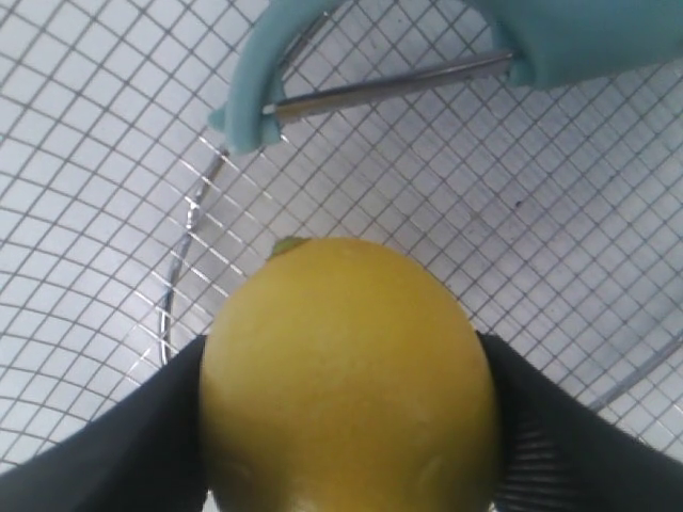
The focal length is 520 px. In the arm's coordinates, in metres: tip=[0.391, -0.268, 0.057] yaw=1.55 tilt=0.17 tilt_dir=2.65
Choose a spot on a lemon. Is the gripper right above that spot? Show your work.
Lemon: pixel (347, 373)
Going straight down, the gripper lands at: (347, 371)
Offset right in the picture ≈ -0.003 m
Offset up in the picture ≈ 0.018 m
Picture right, in the arm's axes = (cos(yaw), sin(yaw)) = (cos(1.55), sin(1.55)) = (0.021, 1.000)
Picture up, in the arm's axes = (-sin(yaw), cos(yaw)) = (-1.000, 0.021)
Move = offset right × picture right + offset up × picture up = -0.003 × (0.021, 1.000) + 0.018 × (-1.000, 0.021) = (-0.018, -0.003) m
Goal = tip + move = (0.391, -0.268) + (-0.018, -0.003) = (0.373, -0.271) m
Length of the move = √((-0.018)² + (-0.003)²) = 0.018 m
Lined up (within 0.02 m)? 0.018 < 0.02, so yes
